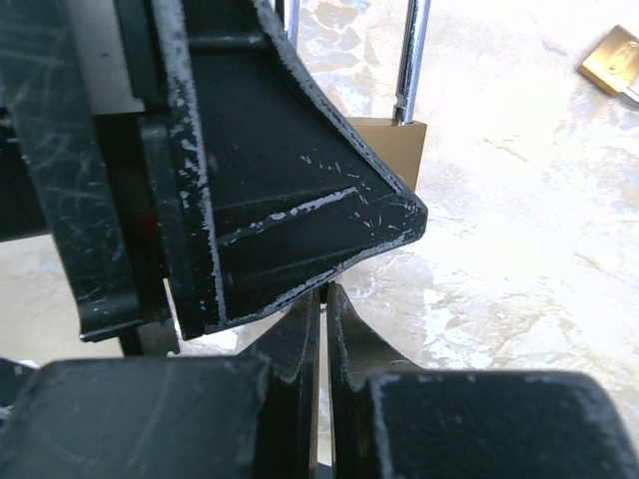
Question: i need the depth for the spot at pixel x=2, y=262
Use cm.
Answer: Its depth is about 27 cm.

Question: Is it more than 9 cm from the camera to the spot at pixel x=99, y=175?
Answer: no

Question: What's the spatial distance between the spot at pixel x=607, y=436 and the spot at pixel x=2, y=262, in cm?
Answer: That's roughly 35 cm.

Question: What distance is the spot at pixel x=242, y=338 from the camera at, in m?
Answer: Looks like 0.26 m.

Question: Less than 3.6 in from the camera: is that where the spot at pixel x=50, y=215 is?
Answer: yes

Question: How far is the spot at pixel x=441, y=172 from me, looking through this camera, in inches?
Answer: Roughly 10 in.

